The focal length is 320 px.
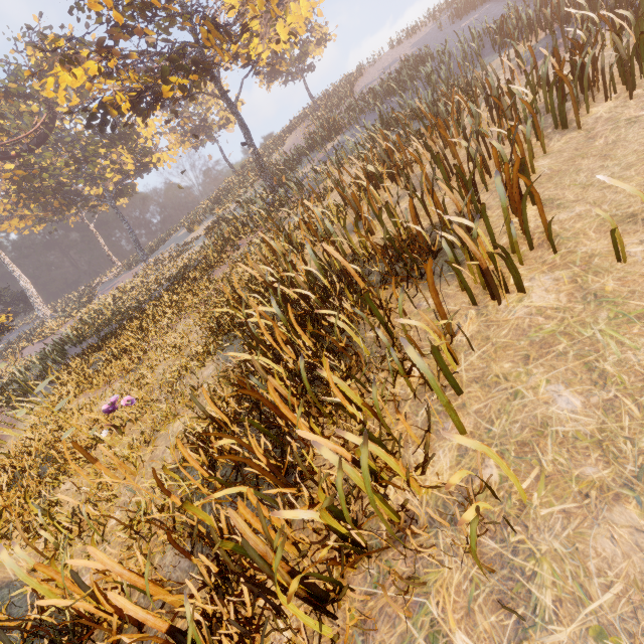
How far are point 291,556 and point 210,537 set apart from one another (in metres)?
0.85

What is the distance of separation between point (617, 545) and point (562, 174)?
5.11 meters

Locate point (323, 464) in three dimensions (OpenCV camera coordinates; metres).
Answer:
(0.02, 1.51, 3.43)

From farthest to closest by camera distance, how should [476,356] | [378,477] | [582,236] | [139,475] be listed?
[139,475] > [582,236] > [476,356] > [378,477]

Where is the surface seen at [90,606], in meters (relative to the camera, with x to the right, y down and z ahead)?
(-2.23, 2.74, 3.10)

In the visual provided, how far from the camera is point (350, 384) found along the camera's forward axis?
415cm

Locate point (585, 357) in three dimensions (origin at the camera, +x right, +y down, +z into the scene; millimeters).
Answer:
(2222, 302, 2719)

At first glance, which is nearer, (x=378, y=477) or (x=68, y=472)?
(x=378, y=477)

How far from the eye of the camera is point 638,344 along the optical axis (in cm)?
256

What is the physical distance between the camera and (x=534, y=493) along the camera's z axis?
7.30ft

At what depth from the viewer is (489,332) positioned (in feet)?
11.4

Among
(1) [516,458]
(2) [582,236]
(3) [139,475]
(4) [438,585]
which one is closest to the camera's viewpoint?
(4) [438,585]

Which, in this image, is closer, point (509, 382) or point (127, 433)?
point (509, 382)

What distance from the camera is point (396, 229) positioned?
20.1 feet

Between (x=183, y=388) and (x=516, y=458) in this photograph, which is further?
(x=183, y=388)

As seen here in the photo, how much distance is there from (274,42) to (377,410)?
58.9 ft

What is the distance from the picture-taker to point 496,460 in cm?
202

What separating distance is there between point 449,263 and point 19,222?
52.2m

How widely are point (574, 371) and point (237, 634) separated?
337cm

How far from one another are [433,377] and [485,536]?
1.11 m

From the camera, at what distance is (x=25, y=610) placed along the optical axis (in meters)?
4.21

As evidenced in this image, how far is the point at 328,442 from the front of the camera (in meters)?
2.62

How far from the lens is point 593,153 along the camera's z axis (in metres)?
4.89
